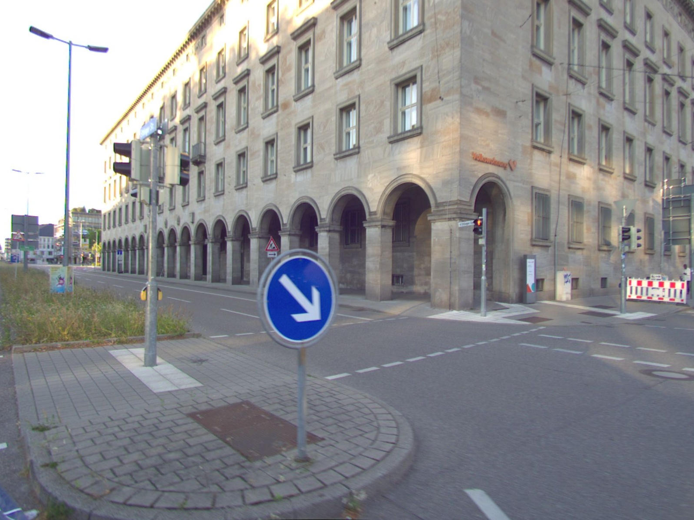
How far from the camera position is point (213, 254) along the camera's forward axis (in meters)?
32.4

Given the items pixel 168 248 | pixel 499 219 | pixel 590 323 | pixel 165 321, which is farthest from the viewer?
pixel 168 248

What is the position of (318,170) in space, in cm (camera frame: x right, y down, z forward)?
(-148, -441, 2183)

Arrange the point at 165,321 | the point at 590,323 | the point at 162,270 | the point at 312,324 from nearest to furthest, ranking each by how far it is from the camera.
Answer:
the point at 165,321, the point at 312,324, the point at 590,323, the point at 162,270

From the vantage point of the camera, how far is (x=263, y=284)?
2683 cm

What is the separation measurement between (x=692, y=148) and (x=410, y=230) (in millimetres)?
26317

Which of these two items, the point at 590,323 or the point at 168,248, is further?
the point at 168,248

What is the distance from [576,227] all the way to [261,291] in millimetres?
16288

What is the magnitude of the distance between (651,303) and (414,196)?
11.1 meters

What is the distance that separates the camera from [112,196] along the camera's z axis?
198ft

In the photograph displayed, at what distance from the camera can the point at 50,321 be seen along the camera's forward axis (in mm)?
7705

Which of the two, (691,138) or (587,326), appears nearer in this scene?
(587,326)

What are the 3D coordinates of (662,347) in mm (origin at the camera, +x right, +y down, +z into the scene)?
(6441, 1751, 9313)

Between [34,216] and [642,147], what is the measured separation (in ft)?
151

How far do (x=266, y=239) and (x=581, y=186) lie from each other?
17373mm

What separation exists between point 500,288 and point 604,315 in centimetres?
366

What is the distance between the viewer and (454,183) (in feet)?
51.1

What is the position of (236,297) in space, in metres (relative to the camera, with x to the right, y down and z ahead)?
(-5.51, 1.80, 21.13)

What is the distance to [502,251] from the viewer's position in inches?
702

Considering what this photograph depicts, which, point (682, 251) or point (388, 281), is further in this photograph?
point (682, 251)

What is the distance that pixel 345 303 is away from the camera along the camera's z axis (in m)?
17.9

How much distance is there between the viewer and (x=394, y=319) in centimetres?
1347

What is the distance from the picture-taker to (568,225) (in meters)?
20.7
